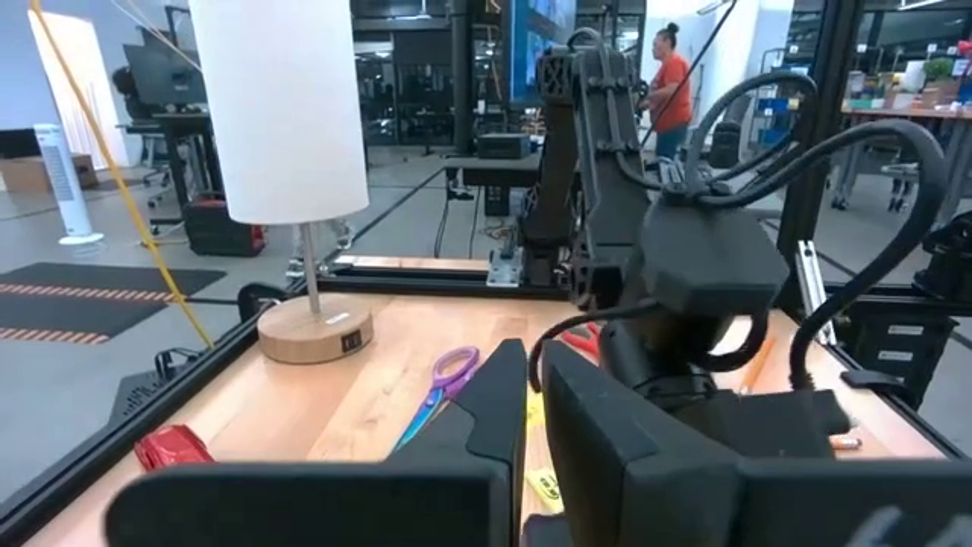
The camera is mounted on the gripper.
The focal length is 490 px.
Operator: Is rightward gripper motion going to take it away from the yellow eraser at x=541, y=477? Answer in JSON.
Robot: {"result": false}
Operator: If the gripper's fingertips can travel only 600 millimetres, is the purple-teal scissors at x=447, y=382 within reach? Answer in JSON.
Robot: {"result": true}
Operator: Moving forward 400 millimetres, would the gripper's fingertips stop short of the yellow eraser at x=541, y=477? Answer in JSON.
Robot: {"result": false}
